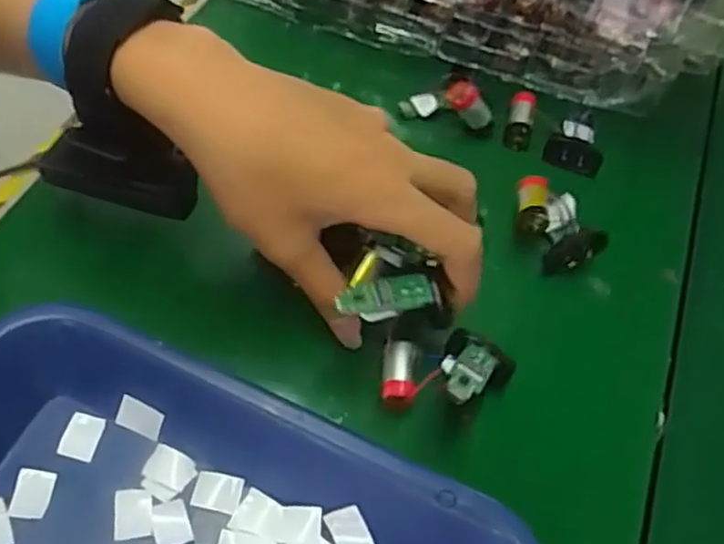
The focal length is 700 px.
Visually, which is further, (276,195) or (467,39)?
(467,39)

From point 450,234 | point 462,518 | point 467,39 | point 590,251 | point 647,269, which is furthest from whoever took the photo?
point 647,269

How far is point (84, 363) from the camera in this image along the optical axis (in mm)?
292

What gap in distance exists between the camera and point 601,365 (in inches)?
22.16

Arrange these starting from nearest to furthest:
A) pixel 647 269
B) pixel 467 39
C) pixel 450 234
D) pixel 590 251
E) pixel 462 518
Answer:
pixel 462 518 → pixel 450 234 → pixel 590 251 → pixel 467 39 → pixel 647 269

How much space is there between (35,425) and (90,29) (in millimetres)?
168

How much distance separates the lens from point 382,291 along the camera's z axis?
1.018 ft

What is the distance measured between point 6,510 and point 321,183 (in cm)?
18.2

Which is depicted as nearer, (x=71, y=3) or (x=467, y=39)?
(x=71, y=3)

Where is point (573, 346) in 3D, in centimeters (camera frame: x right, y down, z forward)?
(16.1, 5.9, 57.0)

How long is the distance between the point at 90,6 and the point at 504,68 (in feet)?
0.902

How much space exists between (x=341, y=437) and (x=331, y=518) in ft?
0.114

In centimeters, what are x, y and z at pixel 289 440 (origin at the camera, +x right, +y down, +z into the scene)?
(-3.0, 6.9, 28.4)

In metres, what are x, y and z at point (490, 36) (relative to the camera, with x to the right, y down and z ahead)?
(0.077, -0.146, 0.456)

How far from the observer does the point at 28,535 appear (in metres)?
0.264

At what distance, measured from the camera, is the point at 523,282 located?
0.576 m

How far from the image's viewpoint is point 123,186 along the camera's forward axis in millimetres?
318

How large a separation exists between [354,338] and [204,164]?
0.110m

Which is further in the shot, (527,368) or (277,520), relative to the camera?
(527,368)

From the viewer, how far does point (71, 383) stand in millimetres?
294

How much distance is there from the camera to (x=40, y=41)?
0.292 m

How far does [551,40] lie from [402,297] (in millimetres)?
220

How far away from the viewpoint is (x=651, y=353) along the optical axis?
0.550 m
